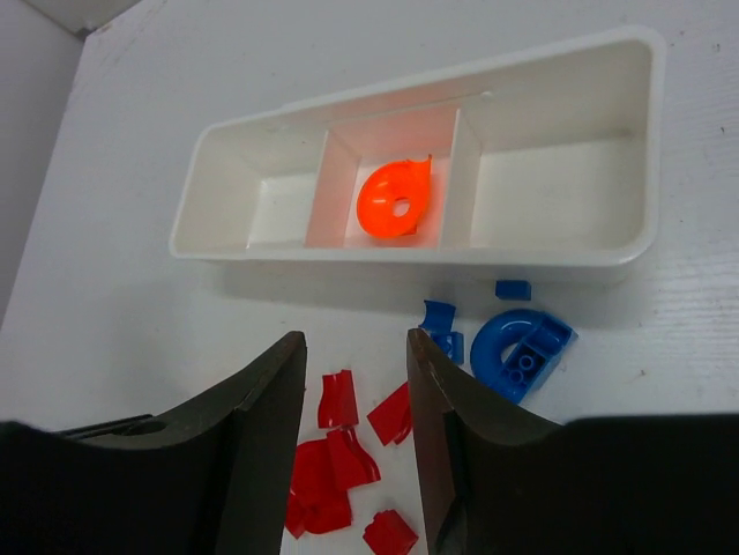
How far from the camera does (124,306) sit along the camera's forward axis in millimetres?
427

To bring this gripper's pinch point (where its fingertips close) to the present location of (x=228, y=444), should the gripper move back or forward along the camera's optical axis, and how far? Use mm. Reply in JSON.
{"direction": "back", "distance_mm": 80}

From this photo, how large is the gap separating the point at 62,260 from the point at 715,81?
60.9cm

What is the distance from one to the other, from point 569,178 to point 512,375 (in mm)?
105

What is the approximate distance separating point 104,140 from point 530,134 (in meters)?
0.52

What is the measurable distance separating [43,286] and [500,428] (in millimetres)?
615

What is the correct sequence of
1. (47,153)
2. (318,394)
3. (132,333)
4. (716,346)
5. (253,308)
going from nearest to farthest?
(716,346) < (318,394) < (253,308) < (132,333) < (47,153)

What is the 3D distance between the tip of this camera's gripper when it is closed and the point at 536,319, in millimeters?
108

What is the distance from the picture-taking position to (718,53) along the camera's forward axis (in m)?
0.21

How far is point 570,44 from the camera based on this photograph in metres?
0.19

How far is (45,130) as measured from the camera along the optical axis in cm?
68.6

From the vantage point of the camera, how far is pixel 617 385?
0.20m

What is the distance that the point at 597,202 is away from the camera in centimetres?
22.3

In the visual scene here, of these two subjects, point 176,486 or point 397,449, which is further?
point 397,449

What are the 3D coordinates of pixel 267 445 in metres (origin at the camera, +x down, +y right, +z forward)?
(0.033, -0.021, 0.092)

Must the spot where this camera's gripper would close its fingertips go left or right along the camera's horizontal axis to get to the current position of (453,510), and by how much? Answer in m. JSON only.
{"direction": "right", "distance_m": 0.017}

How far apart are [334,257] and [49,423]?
40.3 cm

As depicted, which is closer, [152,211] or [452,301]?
[452,301]

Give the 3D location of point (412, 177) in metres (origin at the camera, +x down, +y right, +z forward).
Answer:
(-0.059, 0.023, 0.260)

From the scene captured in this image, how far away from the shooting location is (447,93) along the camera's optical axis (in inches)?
8.92

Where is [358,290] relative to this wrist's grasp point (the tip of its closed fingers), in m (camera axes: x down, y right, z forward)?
(-0.013, -0.003, 0.140)

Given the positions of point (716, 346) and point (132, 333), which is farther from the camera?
point (132, 333)

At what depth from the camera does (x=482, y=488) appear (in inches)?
1.99

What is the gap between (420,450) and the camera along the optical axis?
0.344 ft

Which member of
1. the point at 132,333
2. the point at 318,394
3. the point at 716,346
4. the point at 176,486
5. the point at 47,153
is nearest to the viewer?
the point at 176,486

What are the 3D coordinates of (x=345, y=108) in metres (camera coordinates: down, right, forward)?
(-0.098, -0.015, 0.258)

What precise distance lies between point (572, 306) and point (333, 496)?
0.16 m
